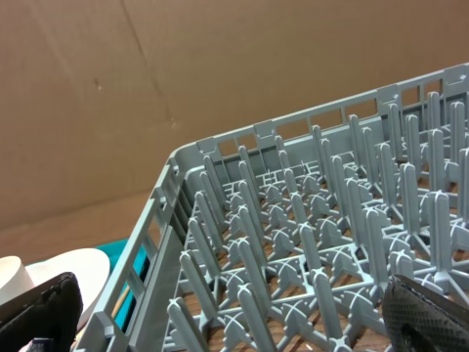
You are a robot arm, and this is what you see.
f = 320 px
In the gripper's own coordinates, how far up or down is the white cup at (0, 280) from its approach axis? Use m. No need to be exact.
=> Down: 0.16 metres.
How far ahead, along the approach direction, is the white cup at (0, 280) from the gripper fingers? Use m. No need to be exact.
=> 0.18 metres.
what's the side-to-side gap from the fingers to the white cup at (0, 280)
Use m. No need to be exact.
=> Left: 0.24 metres.
